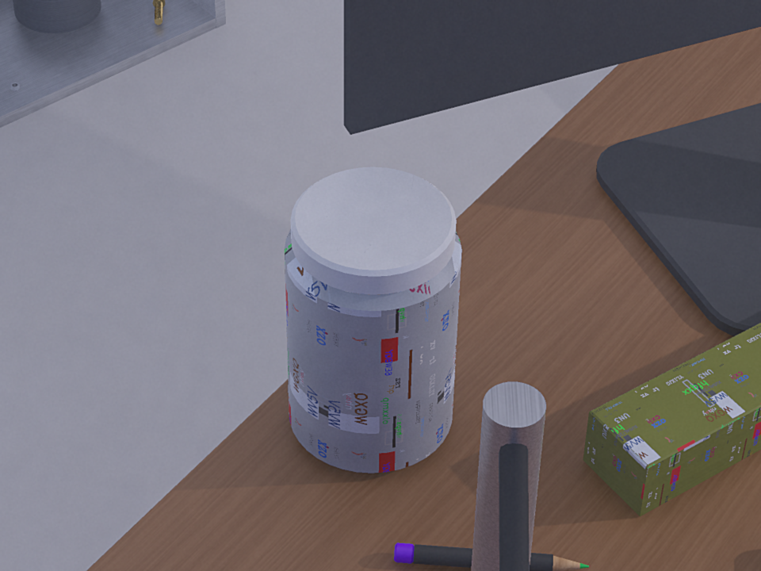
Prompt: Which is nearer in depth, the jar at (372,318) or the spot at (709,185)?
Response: jar at (372,318)

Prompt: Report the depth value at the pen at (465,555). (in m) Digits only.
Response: 0.894

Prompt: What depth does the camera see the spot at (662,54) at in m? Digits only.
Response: 1.199

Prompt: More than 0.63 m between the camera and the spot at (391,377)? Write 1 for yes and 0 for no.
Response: 1

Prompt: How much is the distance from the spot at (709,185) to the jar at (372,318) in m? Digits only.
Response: 0.306

